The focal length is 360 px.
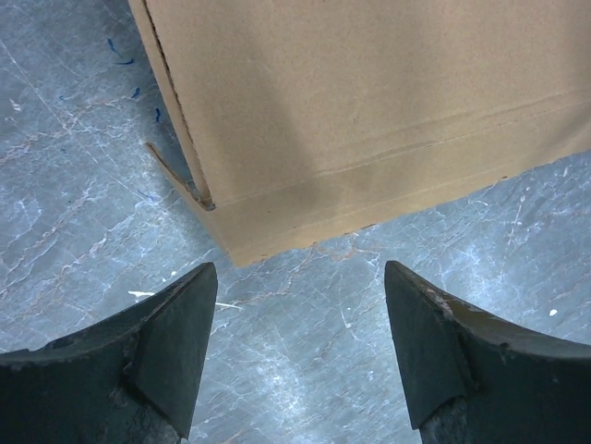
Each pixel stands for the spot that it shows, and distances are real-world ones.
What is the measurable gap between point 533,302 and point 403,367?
0.247 metres

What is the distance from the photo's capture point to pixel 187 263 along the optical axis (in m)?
0.213

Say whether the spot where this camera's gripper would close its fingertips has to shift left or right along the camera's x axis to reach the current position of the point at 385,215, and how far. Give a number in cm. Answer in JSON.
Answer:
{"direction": "right", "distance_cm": 4.7}

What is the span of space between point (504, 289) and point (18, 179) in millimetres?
332

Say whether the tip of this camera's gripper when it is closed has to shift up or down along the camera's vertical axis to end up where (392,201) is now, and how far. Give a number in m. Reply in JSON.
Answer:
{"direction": "up", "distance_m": 0.029}

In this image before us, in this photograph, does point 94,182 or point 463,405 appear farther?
point 94,182

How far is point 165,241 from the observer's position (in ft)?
0.671

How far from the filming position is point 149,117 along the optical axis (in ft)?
0.582

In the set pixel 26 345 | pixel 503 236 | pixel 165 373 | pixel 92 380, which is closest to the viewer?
pixel 92 380

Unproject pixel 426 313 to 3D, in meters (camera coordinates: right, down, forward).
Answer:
(0.034, 0.025, 0.096)

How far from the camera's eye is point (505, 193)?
0.824 feet

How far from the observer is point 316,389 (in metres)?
0.281

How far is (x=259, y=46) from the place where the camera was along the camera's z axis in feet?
0.403

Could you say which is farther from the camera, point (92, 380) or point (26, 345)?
point (26, 345)

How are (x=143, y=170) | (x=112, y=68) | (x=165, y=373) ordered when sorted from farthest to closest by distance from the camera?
1. (x=143, y=170)
2. (x=112, y=68)
3. (x=165, y=373)

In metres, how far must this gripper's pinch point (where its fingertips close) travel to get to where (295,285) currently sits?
0.091

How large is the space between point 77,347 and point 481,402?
0.258 feet

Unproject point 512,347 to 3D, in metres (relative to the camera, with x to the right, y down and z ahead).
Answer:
(0.038, 0.022, 0.063)

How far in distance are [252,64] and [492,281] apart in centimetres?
25.2

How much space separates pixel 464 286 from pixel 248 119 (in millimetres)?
222

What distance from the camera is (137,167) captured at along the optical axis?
0.185 metres

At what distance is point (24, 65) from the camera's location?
0.157 m

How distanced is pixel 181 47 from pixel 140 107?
6.8 centimetres

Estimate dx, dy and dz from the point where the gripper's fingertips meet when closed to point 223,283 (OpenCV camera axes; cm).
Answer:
(-4.6, 1.9, 7.5)

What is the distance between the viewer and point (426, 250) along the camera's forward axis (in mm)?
253

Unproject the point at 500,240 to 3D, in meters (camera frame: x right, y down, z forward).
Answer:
(0.150, 0.015, 0.268)
